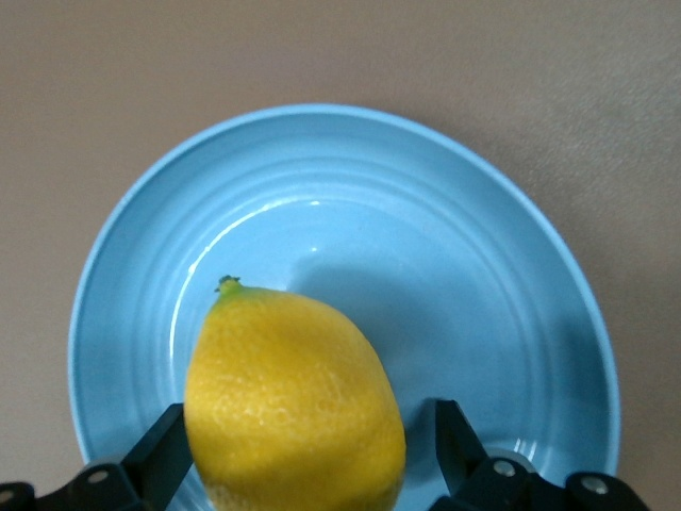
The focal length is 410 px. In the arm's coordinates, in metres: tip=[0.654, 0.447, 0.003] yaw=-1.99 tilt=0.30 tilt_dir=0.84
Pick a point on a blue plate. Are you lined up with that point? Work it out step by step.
Blue plate: pixel (447, 267)
Going straight down, the gripper lands at: (316, 407)
Gap right in the image ~ 0.051 m
Gap up in the image ~ 0.055 m
Image right, in the arm's axes = (cos(yaw), sin(yaw)) = (cos(-1.99), sin(-1.99)) = (-0.407, -0.913)
Image up, in the arm's axes = (-sin(yaw), cos(yaw)) = (0.913, -0.407)
Move = gap right * image right + gap up * image up = 0.051 * (-0.407, -0.913) + 0.055 * (0.913, -0.407) = (0.029, -0.069) m
Target = tip + move = (0.654, 0.447) + (0.029, -0.069) = (0.683, 0.378) m
Distance to move = sqrt(0.029**2 + (-0.069)**2) = 0.075 m
Lined up (within 0.02 m)? 0.075 >= 0.02, so no
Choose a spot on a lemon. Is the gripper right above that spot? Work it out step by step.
Lemon: pixel (293, 405)
Going straight down, the gripper lands at: (316, 407)
Gap right in the image ~ 0.014 m (as if seen from straight overhead; perspective puts the point's pixel left of the landing spot)
Gap up in the image ~ 0.024 m
Image right, in the arm's axes = (cos(yaw), sin(yaw)) = (cos(-1.99), sin(-1.99)) = (-0.407, -0.913)
Image up, in the arm's axes = (-sin(yaw), cos(yaw)) = (0.913, -0.407)
Move = gap right * image right + gap up * image up = 0.014 * (-0.407, -0.913) + 0.024 * (0.913, -0.407) = (0.016, -0.023) m
Target = tip + move = (0.654, 0.447) + (0.016, -0.023) = (0.670, 0.424) m
Distance to move = sqrt(0.016**2 + (-0.023)**2) = 0.028 m
Lined up (within 0.02 m)? 0.028 >= 0.02, so no
